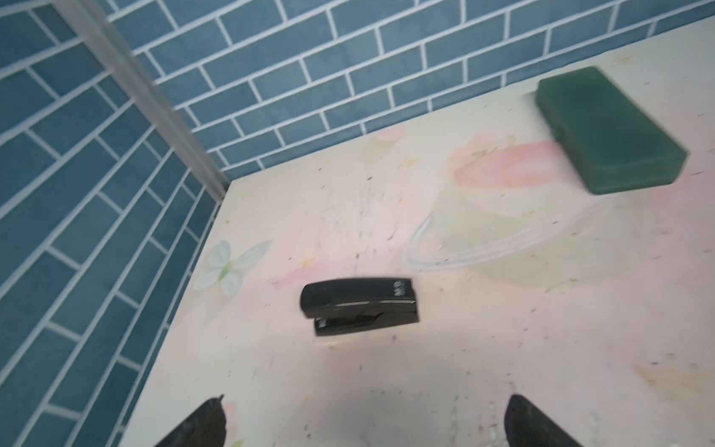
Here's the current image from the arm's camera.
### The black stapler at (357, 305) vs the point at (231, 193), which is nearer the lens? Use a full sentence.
Measured from the camera, the closer of the black stapler at (357, 305) and the point at (231, 193) is the black stapler at (357, 305).

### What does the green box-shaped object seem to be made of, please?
It appears to be made of slightly translucent plastic.

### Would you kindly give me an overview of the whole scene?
A black stapler sits near the middle of a light, patterned surface, with a green rectangular case farther back on the right. Walls of blue brick-style tiles with pale grout meet in a corner behind and to the left. Two dark gripper fingertips are visible along the bottom edge.

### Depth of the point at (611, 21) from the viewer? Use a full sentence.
Looking through the camera, the point at (611, 21) is about 17.2 inches away.

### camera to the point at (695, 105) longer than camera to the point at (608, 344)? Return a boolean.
True

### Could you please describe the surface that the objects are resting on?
They are on a pale, off-white surface with faint pink, green and yellow painted-looking decoration.

